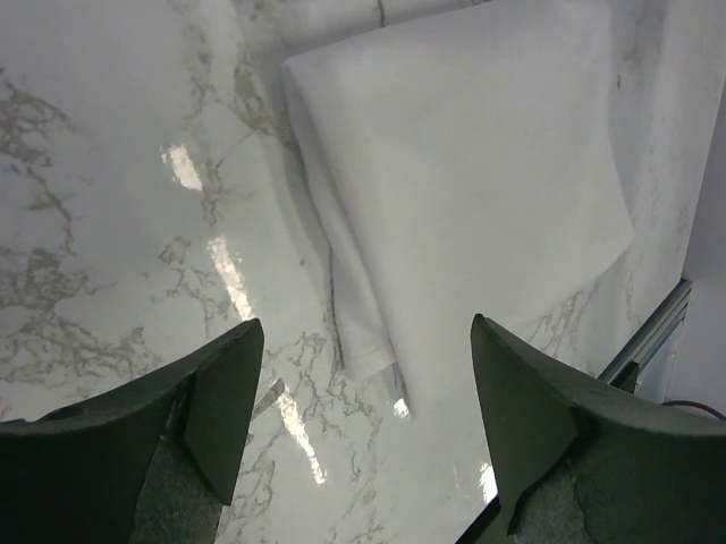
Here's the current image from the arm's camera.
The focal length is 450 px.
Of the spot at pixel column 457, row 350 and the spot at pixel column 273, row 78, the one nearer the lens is the spot at pixel column 273, row 78.
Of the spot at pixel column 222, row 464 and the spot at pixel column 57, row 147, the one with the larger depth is the spot at pixel column 57, row 147.
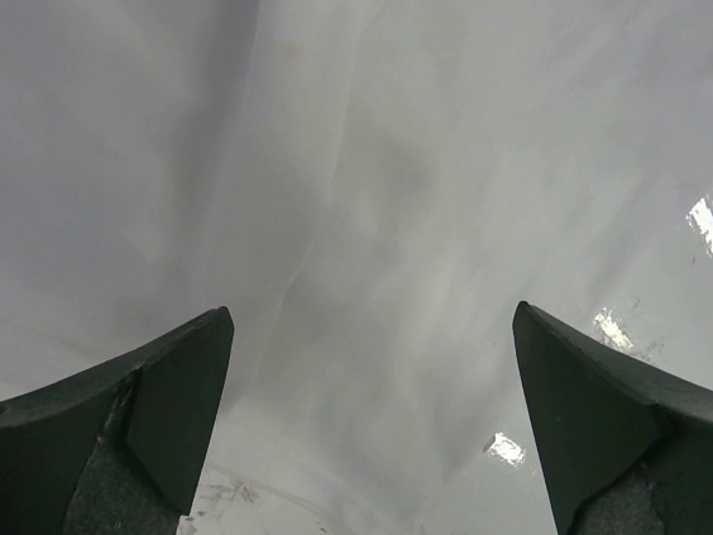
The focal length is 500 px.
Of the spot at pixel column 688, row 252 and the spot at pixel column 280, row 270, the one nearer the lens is the spot at pixel column 280, row 270.
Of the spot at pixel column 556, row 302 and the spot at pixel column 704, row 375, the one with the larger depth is the spot at pixel column 704, row 375.
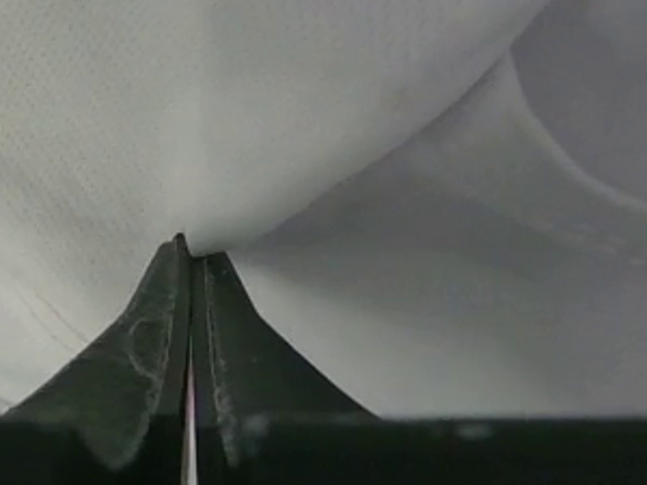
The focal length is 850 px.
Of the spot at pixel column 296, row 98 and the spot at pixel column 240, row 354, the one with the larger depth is the spot at pixel column 296, row 98.
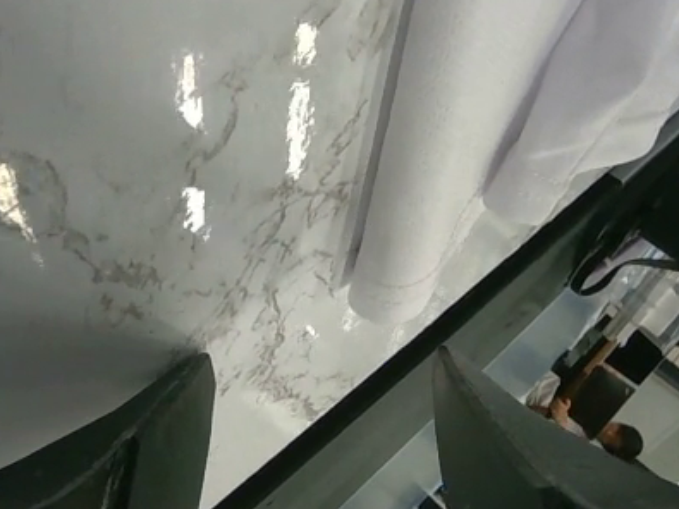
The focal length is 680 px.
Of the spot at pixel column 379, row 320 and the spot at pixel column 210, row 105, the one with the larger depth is the spot at pixel column 379, row 320.
